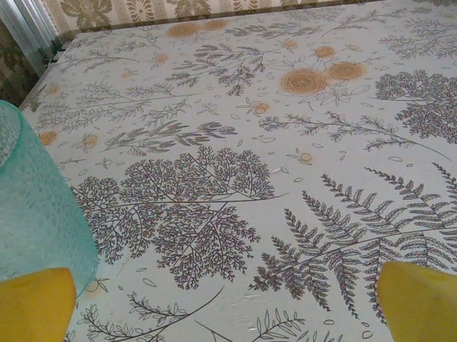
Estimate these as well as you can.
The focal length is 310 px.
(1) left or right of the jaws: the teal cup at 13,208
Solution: Left
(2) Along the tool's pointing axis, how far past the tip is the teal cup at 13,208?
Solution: 27 mm
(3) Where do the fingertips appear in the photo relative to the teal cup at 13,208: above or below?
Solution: Below
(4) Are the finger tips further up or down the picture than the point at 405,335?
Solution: Up
